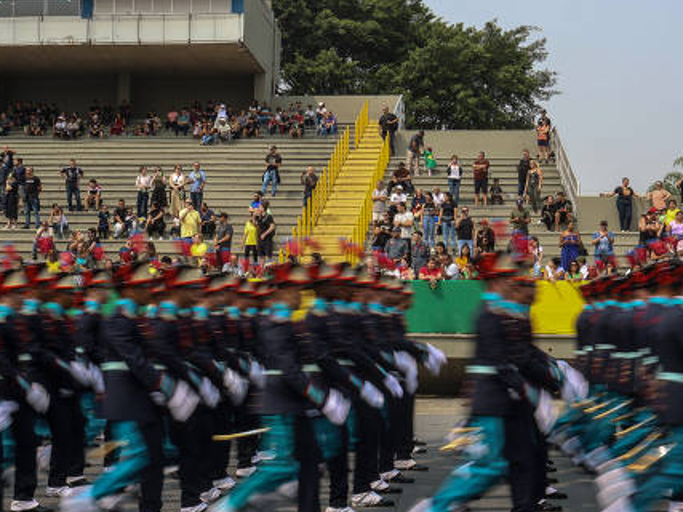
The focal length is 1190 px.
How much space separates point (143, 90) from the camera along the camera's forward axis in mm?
40876

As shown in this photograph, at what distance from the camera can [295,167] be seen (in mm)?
32333

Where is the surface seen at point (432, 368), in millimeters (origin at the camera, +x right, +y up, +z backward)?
(930, -1150, -12069)

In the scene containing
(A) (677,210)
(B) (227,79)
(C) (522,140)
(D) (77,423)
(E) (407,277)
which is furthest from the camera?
(B) (227,79)

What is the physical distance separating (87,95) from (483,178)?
18.3 m

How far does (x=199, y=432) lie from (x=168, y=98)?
3173 cm

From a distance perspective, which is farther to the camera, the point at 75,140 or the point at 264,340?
the point at 75,140

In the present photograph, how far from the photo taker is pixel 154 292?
30.6 ft

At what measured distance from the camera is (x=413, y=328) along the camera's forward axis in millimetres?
19159

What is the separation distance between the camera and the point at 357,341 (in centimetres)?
987

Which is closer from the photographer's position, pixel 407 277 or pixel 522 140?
pixel 407 277

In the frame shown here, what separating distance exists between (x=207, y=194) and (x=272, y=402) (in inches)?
876

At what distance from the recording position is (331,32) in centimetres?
5179

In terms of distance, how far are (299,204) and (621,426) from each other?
62.1 feet

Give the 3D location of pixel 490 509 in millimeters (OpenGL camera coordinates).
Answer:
(1259, -2146, -9999)

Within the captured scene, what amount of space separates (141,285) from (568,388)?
337cm

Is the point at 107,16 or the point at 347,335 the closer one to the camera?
the point at 347,335

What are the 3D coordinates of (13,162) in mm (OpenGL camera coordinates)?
(-8521, 2431, -31022)

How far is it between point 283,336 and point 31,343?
2.41 meters

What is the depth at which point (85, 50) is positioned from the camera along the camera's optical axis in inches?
1501

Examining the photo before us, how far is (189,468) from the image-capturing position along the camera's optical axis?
9927 millimetres

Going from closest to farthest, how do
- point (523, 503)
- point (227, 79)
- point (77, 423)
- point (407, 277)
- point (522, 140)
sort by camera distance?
point (523, 503)
point (77, 423)
point (407, 277)
point (522, 140)
point (227, 79)

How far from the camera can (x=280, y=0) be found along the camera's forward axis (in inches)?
2063
